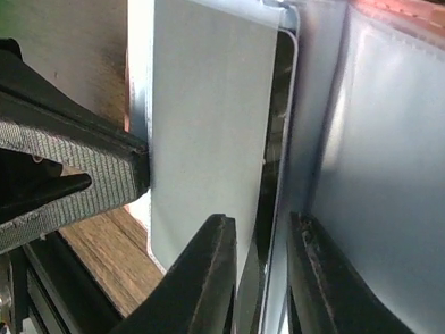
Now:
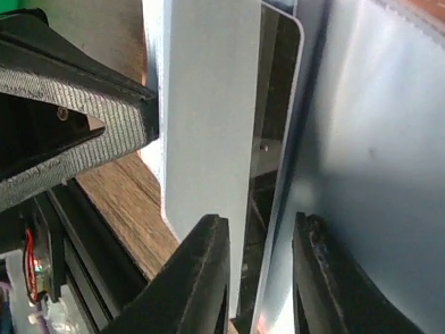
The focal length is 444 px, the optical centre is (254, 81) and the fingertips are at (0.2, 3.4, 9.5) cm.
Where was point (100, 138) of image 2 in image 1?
[86, 191]
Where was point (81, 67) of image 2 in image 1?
[65, 114]
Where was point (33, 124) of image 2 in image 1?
[6, 170]
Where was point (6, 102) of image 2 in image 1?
out of view
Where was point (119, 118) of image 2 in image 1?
[108, 172]
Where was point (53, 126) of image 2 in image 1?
[28, 171]
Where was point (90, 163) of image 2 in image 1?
[73, 217]
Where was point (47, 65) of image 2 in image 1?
[29, 113]
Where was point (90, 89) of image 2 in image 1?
[76, 140]
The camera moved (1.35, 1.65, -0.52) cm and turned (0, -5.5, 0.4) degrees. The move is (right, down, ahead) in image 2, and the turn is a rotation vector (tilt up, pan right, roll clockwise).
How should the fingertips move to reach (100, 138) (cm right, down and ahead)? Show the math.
Match in image 1: (86, 191)
Lens distortion: small
Without the rotation = (86, 191) rotated by (0, 5.5, -0.4) degrees = (134, 189)
Parallax in y = 189 - 138 = 51 px
Pixels from centre = 189 - 81 = 108 px
Depth = (focal length * move down - pixels from centre * move ahead) / parallax = (444 * 1.65 - 108 * (-0.52)) / 51 = (732.6 - (-56.16)) / 51 = 788.76 / 51 = 15.5 cm
Right of the camera = (x - centre x) * depth / focal length = (100 - 254) * 15.5 / 444 = -5.4 cm
Down from the camera = (y - centre y) * depth / focal length = (138 - 81) * 15.5 / 444 = 2.0 cm
Offset = (right, down, depth) - fingertips = (-5.4, 2.0, 15.5) - (0.2, 3.4, 9.5) = (-5.6, -1.4, 6.0) cm
Would the fingertips close on that exact spot? no
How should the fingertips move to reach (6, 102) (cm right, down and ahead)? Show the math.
Match in image 1: out of view, so can't triangulate
Depth by eye ≈ 15.8 cm
Right of the camera = (x - centre x) * depth / focal length = (6 - 254) * 15.8 / 444 = -8.8 cm
Down from the camera = (y - centre y) * depth / focal length = (102 - 81) * 15.8 / 444 = 0.7 cm
Offset = (right, down, depth) - fingertips = (-8.8, 0.7, 15.8) - (0.2, 3.4, 9.5) = (-9.0, -2.7, 6.3) cm
Would the fingertips close on that exact spot? no
